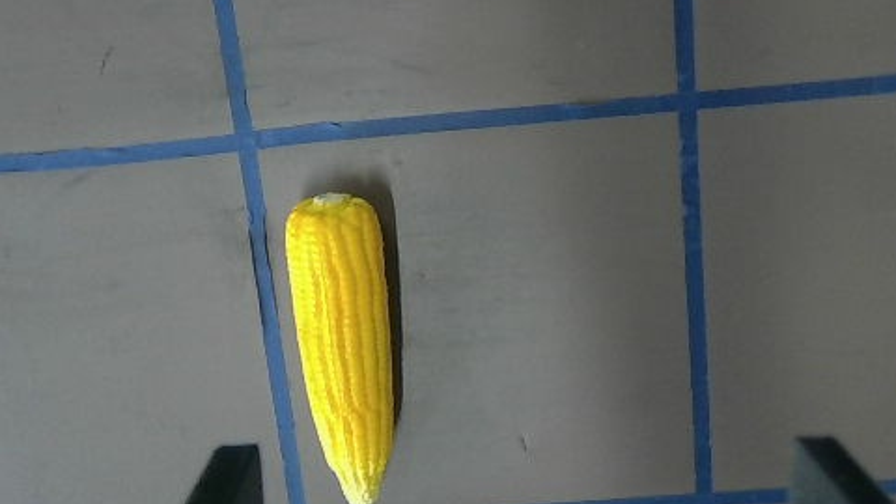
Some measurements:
I'm aiming for the corn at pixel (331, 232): left or right from here? Tell me briefly.
Answer:
left
How much farther forward along the approach axis is the corn than the fingertips? Tell me briefly.
Answer:
About 0.28 m along the axis.
